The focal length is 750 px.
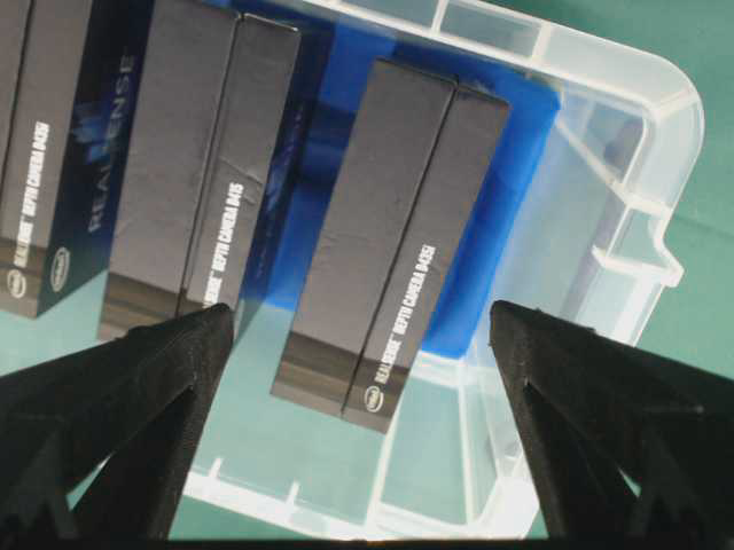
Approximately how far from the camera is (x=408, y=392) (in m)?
0.370

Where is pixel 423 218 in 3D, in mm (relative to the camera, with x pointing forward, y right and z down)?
(291, 24, -27)

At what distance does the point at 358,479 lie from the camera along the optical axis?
1.008 feet

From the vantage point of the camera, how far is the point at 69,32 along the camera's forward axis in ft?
0.929

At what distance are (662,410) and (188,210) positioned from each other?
0.767 feet

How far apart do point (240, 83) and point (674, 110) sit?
5.99 inches

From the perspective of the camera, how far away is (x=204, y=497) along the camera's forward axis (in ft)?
0.959

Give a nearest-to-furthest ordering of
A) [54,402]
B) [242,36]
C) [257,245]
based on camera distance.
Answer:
1. [54,402]
2. [242,36]
3. [257,245]

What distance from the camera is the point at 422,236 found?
0.961ft

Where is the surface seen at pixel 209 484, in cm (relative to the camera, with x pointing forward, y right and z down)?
(29.1, -6.0, 7.7)

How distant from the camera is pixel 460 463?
0.324 m

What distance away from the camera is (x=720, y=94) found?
1.191ft

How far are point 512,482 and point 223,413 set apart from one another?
0.129 meters

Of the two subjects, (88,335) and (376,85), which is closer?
(376,85)

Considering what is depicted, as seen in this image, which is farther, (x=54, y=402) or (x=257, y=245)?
(x=257, y=245)

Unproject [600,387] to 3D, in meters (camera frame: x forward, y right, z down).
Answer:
(0.107, 0.034, 0.015)

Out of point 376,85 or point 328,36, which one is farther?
point 328,36

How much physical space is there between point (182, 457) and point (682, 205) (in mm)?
320

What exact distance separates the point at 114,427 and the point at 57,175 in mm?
222

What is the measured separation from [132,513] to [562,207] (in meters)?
0.231

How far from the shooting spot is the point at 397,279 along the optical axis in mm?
298

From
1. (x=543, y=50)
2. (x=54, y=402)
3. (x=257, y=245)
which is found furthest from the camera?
(x=257, y=245)

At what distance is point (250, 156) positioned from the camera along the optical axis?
0.939ft
